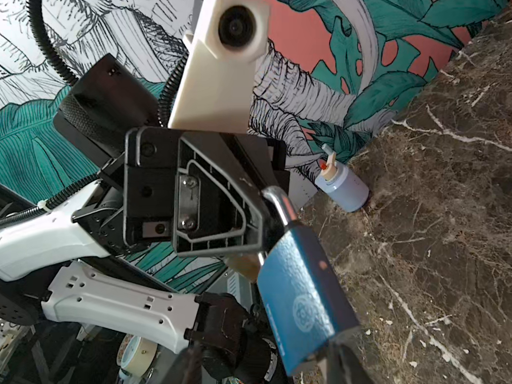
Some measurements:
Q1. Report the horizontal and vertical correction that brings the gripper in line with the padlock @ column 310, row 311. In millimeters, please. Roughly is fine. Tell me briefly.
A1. Approximately 17 mm to the right and 4 mm up.

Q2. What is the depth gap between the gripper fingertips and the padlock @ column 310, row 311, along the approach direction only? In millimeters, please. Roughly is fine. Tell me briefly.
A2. 14 mm from the fingertips.

